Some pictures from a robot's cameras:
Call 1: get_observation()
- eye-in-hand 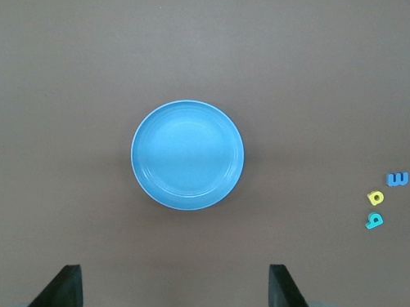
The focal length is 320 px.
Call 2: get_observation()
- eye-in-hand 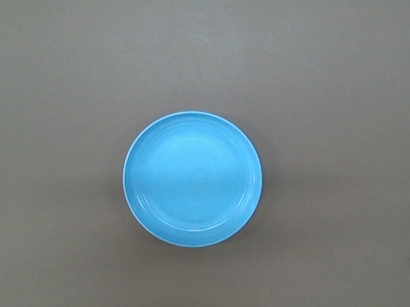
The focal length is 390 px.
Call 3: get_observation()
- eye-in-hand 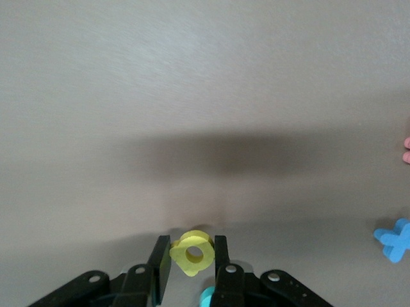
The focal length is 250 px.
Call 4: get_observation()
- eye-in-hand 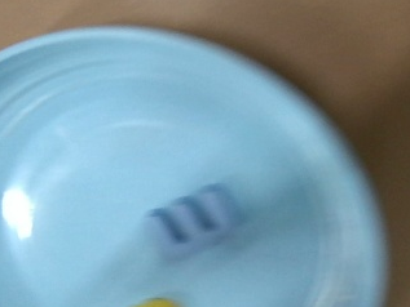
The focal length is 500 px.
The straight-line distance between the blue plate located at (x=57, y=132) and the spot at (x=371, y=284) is 142 millimetres.
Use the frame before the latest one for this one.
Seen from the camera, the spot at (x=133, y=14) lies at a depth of 141 millimetres.
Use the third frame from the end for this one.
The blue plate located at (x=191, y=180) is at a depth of 572 millimetres.
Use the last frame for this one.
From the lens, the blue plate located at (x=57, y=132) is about 214 millimetres away.
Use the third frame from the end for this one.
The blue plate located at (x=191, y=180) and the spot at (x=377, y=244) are 301 millimetres apart.
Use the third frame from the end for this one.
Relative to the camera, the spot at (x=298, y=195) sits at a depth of 579 millimetres.
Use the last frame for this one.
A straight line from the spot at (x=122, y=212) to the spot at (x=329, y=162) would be 92 millimetres long.
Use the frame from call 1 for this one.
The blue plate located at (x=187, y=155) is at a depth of 572 millimetres.
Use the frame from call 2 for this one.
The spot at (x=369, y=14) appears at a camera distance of 546 millimetres.
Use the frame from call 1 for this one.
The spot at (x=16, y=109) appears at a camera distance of 552 millimetres.
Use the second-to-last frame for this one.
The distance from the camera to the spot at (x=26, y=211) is 166 millimetres.
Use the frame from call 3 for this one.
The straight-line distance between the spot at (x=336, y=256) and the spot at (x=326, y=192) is 49 millimetres.
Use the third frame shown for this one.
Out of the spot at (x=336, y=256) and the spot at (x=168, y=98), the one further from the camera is the spot at (x=336, y=256).
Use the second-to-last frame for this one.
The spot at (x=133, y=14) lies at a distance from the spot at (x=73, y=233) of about 147 millimetres.
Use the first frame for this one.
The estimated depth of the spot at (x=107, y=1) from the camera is 522 millimetres.
